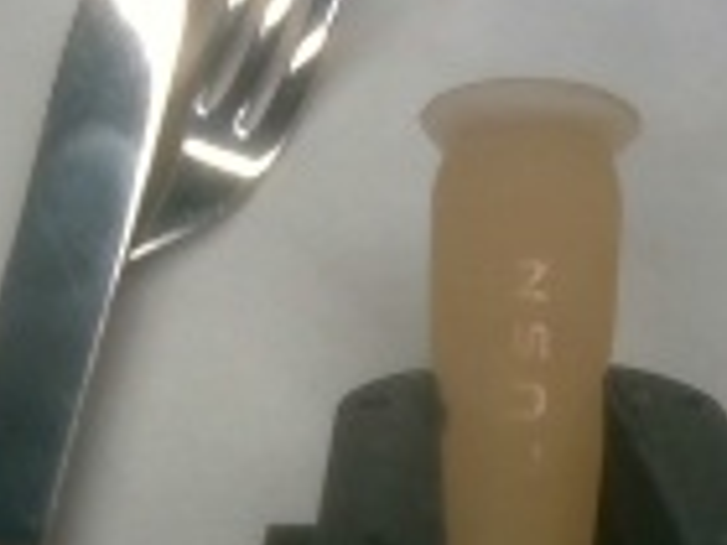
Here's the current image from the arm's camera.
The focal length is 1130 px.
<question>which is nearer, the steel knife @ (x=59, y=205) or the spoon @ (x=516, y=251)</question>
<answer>The spoon.</answer>
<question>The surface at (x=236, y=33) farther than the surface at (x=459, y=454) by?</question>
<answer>Around 0.074 m.</answer>
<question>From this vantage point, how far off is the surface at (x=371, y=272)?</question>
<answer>Around 0.147 m.</answer>
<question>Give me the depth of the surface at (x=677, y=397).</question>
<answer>Around 0.090 m.</answer>
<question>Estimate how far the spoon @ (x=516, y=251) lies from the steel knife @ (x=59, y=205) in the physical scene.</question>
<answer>Around 0.079 m.</answer>
